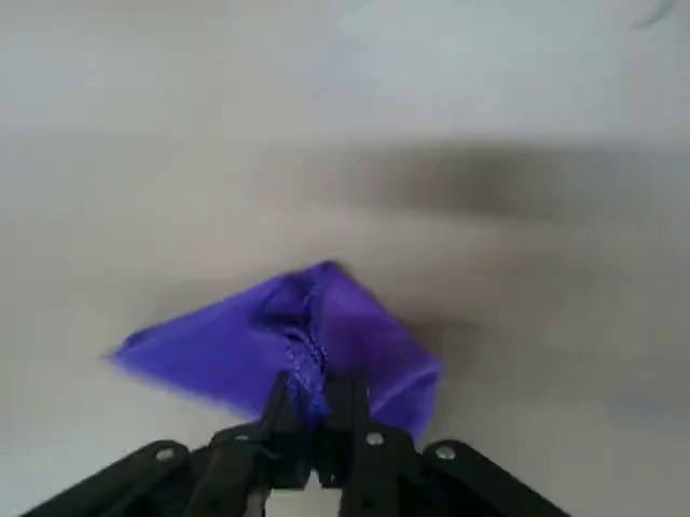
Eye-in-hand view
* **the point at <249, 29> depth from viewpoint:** 193 millimetres
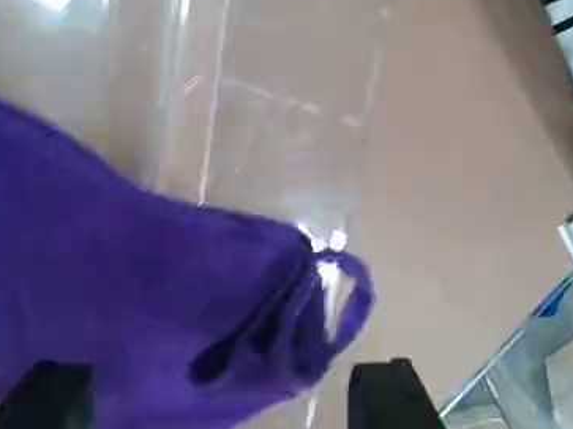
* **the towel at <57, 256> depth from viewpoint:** 203 millimetres
